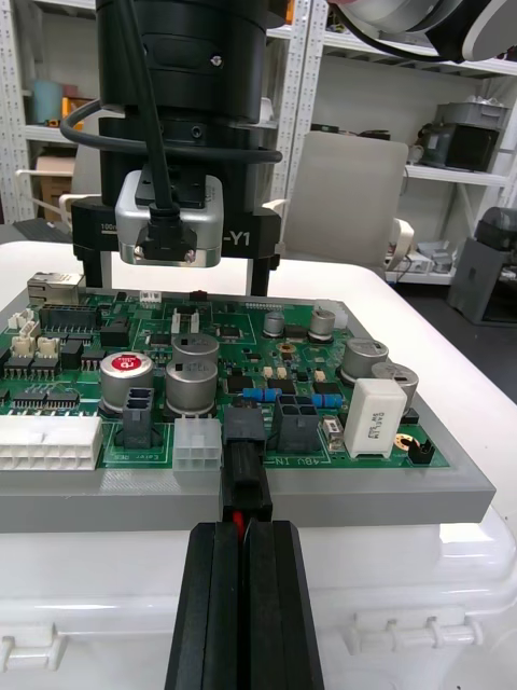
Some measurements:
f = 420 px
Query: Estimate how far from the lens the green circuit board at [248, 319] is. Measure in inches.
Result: I'd estimate 8.9in.
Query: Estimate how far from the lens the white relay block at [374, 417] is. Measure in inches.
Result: I'd estimate 5.1in.
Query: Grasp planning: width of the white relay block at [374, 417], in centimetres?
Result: Somewhere near 1.5cm.
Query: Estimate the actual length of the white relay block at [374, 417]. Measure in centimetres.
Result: It's 2.4cm long.
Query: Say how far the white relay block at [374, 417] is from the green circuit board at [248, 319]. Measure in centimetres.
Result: 11.2cm or so.
